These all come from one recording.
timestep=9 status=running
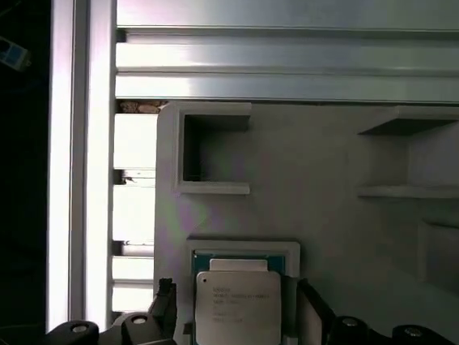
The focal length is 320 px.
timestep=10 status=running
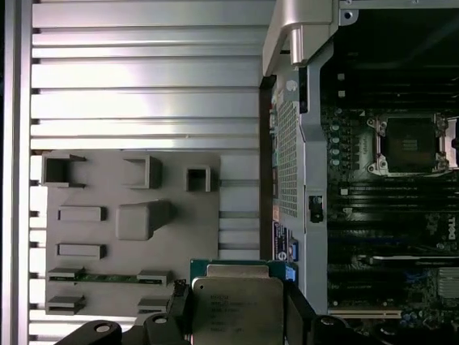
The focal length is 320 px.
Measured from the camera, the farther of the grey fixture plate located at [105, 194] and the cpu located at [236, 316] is the grey fixture plate.
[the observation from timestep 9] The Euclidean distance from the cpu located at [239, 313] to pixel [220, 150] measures 0.084 m.
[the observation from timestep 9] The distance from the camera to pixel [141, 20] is 0.183 m.
